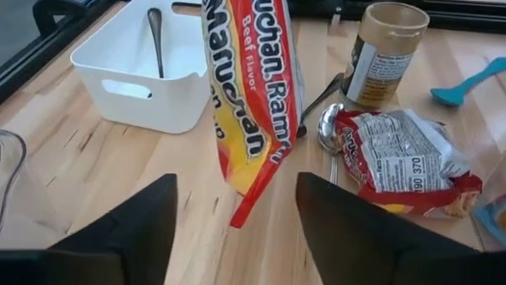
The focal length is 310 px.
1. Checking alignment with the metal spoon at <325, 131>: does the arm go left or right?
right
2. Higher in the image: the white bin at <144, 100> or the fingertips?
the white bin at <144, 100>
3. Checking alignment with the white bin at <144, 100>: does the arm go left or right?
left
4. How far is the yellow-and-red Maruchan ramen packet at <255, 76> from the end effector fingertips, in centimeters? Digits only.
5.3
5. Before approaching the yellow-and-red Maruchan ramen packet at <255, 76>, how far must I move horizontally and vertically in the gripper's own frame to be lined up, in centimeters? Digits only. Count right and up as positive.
0.8, 3.2
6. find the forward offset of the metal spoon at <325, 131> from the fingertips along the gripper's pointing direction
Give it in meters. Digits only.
0.217
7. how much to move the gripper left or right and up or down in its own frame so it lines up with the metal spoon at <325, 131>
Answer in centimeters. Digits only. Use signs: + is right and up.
10.9, -5.6
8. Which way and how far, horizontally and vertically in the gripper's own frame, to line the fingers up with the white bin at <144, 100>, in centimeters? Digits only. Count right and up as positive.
-8.3, -2.4
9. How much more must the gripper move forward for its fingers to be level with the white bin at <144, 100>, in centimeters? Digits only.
22.0
